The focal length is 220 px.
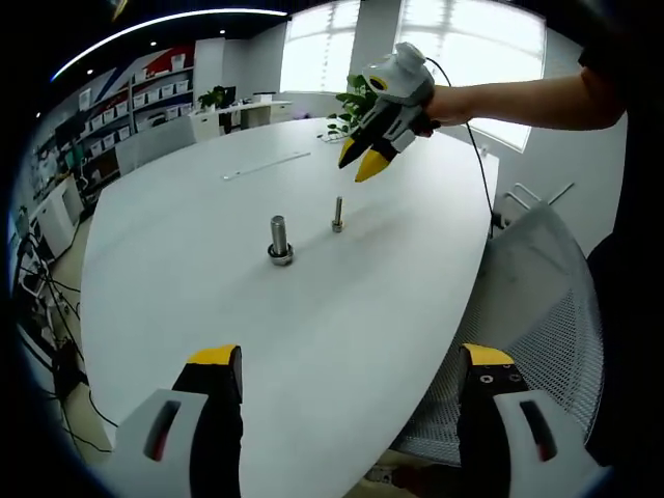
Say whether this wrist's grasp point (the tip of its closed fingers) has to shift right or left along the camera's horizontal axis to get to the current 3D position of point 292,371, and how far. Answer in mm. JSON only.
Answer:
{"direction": "left", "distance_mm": 54}

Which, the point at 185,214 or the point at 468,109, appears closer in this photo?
the point at 468,109

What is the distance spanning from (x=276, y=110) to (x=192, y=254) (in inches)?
127.99

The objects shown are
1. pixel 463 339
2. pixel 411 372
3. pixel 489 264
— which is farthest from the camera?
pixel 489 264

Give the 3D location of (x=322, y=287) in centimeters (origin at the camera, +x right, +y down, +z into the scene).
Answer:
(-2.7, 4.2, 27.1)

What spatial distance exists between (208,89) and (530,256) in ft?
17.49

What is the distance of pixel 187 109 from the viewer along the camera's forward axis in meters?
2.80

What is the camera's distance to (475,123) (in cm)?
179.5

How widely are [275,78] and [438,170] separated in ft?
12.91

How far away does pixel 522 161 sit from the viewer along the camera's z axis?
5.262 feet

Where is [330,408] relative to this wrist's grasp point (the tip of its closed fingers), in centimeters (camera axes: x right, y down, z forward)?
(-1.6, 8.2, 4.9)

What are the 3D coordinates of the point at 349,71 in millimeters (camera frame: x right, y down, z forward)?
(72, -2552, 2277)

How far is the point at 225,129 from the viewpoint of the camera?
8.056ft

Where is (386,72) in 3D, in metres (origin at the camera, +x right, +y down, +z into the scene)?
(0.049, -0.209, 0.185)

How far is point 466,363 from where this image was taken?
8.6cm

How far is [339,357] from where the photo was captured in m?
0.21

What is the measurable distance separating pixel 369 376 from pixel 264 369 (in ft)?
0.34

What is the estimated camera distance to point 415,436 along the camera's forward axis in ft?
0.47

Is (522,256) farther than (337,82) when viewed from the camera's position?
No

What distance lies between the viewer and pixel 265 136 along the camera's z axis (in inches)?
32.67

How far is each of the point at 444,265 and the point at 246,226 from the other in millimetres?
335

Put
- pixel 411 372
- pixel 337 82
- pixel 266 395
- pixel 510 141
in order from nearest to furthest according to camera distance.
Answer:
pixel 266 395, pixel 411 372, pixel 510 141, pixel 337 82

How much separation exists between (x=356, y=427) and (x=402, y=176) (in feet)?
2.00

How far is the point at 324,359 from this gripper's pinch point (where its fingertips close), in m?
0.10

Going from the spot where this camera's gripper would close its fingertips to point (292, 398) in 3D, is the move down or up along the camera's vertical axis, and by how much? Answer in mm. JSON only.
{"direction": "down", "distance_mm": 75}

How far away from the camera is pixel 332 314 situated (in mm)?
244

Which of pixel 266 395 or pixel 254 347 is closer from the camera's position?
pixel 266 395
